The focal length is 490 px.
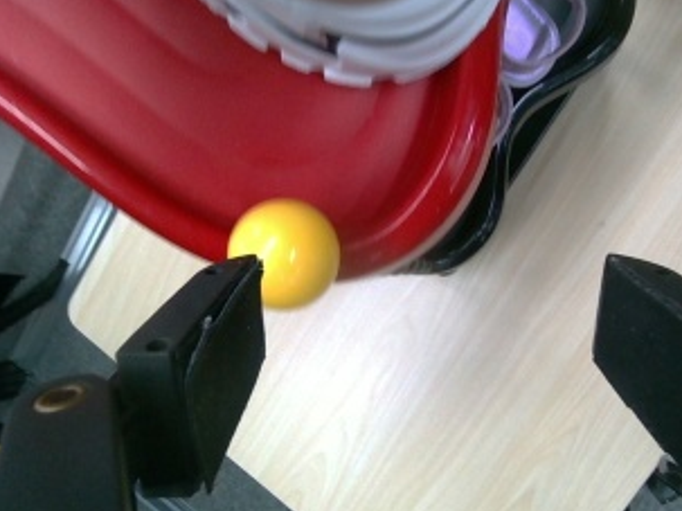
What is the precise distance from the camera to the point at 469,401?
452 mm

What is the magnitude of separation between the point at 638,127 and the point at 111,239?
554 millimetres

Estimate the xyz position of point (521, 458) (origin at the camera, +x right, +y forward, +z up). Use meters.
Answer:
(0.166, 0.436, -0.187)

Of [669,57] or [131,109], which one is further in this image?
[669,57]

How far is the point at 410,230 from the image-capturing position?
6.06 inches

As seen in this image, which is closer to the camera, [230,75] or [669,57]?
[230,75]

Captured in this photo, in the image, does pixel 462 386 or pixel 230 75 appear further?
pixel 462 386

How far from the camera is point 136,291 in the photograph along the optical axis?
1.849 feet

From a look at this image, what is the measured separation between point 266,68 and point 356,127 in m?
0.034

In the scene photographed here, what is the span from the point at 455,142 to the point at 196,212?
3.31 inches

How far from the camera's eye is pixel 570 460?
422 mm

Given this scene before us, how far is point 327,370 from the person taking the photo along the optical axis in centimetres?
49.7

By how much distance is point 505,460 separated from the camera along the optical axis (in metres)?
0.441

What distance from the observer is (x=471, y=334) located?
0.452 m

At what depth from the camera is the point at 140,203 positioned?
0.500 feet

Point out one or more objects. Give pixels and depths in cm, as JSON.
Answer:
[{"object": "yellow ball", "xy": [286, 253], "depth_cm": 13.3}]

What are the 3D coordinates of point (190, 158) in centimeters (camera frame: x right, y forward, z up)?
(-4.7, 15.7, 3.0)
